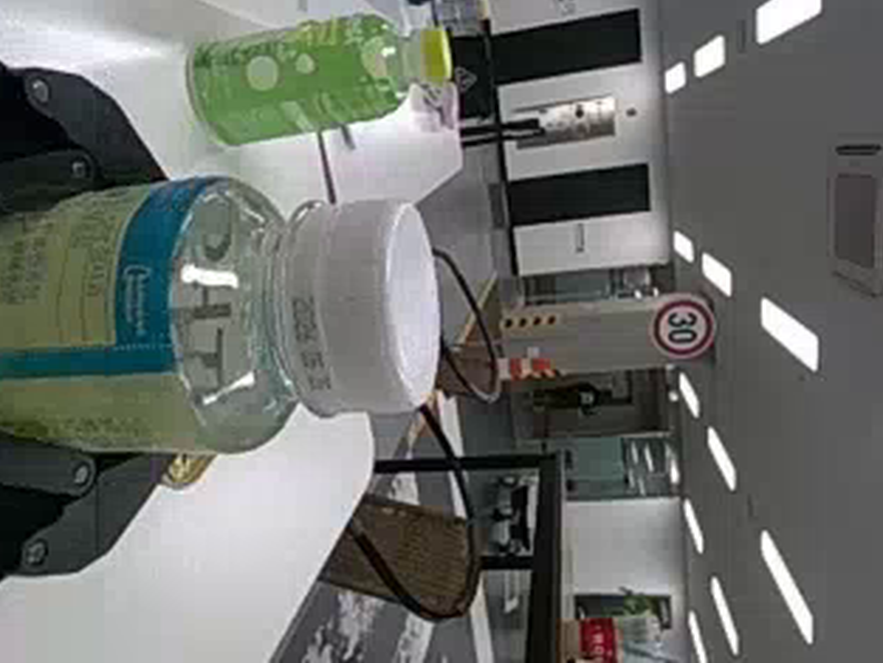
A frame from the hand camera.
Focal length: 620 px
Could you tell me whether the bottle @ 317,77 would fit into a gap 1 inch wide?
No.

